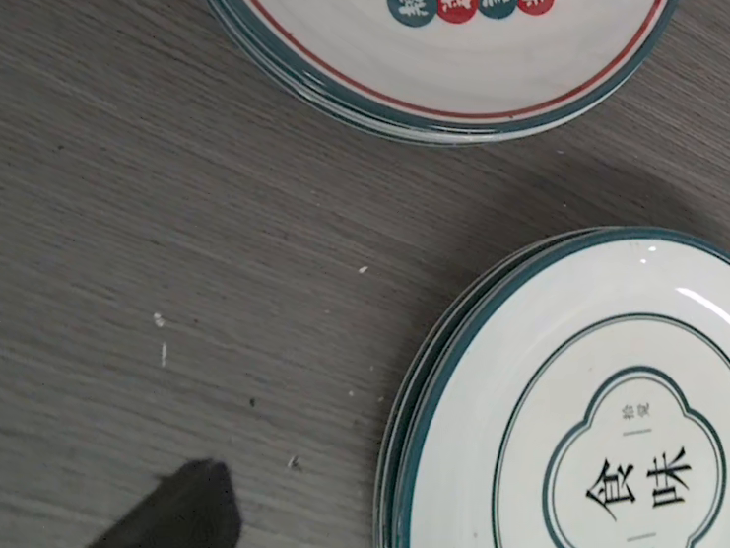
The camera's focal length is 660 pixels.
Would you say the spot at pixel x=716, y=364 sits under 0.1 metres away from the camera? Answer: no
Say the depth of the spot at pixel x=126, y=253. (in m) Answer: 0.254 metres from the camera.
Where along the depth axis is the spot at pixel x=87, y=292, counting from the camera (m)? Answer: Around 0.253 metres.
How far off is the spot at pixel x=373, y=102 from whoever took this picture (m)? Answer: The spot at pixel x=373, y=102 sits about 0.216 metres away.
